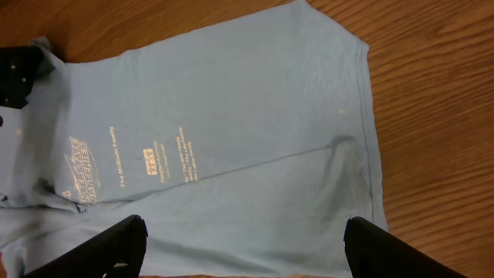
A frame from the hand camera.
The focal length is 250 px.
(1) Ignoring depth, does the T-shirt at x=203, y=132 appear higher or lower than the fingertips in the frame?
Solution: higher
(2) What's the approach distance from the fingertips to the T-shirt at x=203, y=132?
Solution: 264 millimeters
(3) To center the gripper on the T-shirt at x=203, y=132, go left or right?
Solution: left
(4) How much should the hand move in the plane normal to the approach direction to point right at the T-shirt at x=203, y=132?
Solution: left by 62 millimeters / down by 73 millimeters
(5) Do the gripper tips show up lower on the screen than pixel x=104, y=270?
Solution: no
